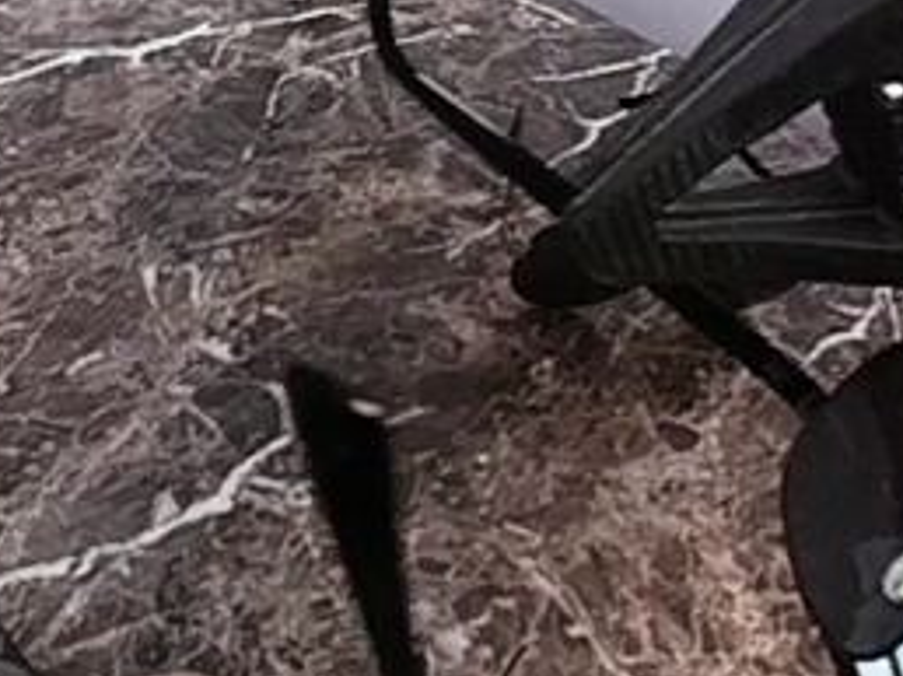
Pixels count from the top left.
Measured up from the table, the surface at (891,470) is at one hundred forty-eight millimetres.
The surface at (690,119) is one hundred ninety-one millimetres above the table.
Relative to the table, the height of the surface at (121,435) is zero millimetres.
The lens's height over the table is two hundred eighty-four millimetres.
